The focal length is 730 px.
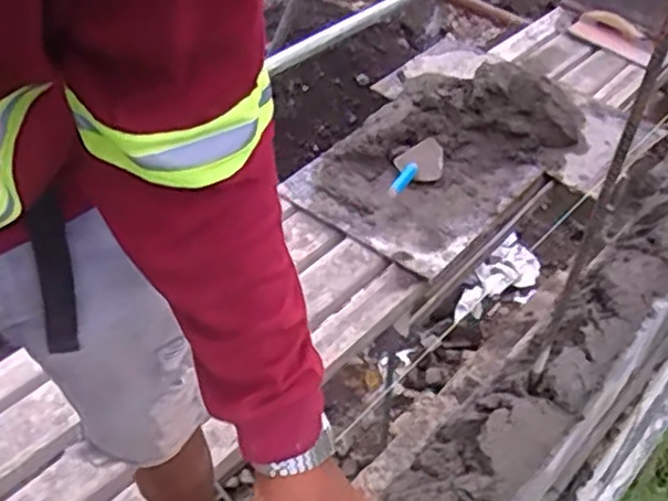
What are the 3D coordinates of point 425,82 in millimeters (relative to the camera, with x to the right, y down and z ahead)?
(252, -463, 1998)

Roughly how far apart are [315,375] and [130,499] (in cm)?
85.7

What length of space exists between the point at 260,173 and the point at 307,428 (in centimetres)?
18.3

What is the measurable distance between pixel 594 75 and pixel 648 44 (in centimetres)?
18.6

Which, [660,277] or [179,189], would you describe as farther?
[660,277]

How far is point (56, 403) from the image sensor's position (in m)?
1.388

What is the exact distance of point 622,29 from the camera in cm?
216.2

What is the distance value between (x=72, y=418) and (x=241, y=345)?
100.7 centimetres

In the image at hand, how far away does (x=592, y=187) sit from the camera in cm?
175.0

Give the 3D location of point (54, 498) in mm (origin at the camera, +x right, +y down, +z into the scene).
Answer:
(-457, 406, 1248)

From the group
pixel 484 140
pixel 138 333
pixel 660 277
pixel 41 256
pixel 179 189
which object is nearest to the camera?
pixel 179 189

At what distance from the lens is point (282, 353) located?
1.620 ft

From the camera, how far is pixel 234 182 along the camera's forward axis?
1.466 ft

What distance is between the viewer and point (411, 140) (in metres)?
1.867

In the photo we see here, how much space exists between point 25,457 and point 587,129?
1487 mm

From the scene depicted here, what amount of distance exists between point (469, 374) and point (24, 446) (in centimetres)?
85.3

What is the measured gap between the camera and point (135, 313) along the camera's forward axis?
2.244ft

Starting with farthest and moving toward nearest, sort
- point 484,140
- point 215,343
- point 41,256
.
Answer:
1. point 484,140
2. point 41,256
3. point 215,343

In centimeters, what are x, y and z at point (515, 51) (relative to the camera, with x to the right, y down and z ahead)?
(55.5, -61.1, 220.8)

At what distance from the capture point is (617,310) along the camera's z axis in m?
0.970

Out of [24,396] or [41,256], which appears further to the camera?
[24,396]

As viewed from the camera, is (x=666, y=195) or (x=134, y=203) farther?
(x=666, y=195)

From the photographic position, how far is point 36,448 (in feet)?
4.425
